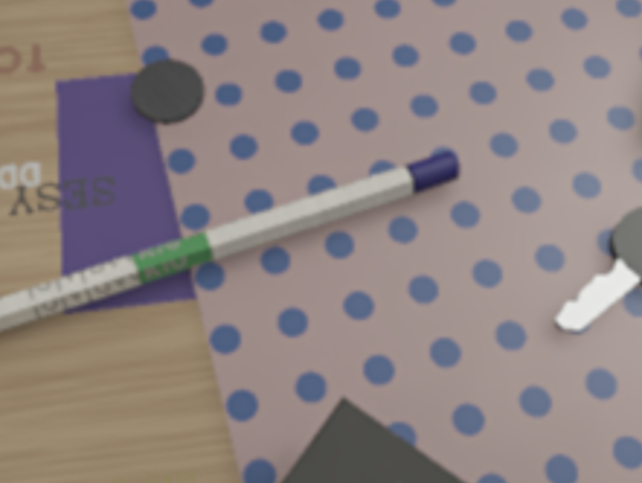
Input: In this picture, how far from the camera is the pencil at (201, 248)? Give it in m. Answer in a sentence.
Output: The depth is 0.238 m.
Input: Does pixel (370, 56) fall at a range of less than 0.12 m from the camera? Return a boolean.
Output: false
Input: Would you say pixel (146, 33) lies more than 0.53 m from where the camera is? Return a boolean.
Output: false
Input: Give me the range from the camera to the coin at (167, 91). Give it in m. Tell me briefly.
Output: Maybe 0.263 m.
Input: I'd like the distance from the camera to the key at (637, 263). Give it in m. Tell me briefly.
Output: Depth: 0.246 m.
Input: Pixel (137, 341) is how far from the camera? Give it in m. Answer in a sentence.
Output: The camera is 0.237 m from pixel (137, 341).
Input: What's the z-distance of pixel (146, 327) from the camera? Give it in m. Answer in a sentence.
Output: The depth is 0.238 m.
Input: Camera-to-pixel (236, 280) range? Give it in m. Answer in a sentence.
Output: The depth is 0.243 m.
